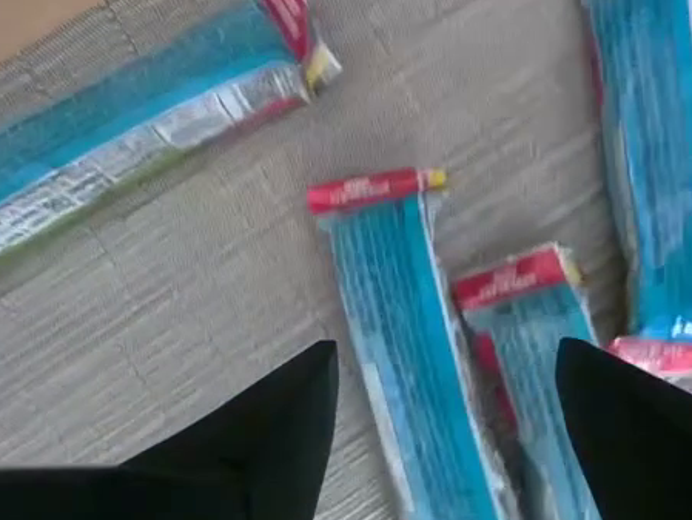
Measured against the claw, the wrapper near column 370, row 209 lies left.
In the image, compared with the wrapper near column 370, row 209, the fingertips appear lower.
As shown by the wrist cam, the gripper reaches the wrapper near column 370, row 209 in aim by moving up.
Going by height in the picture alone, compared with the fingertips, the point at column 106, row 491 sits lower.
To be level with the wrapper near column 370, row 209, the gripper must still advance 2.1 in.
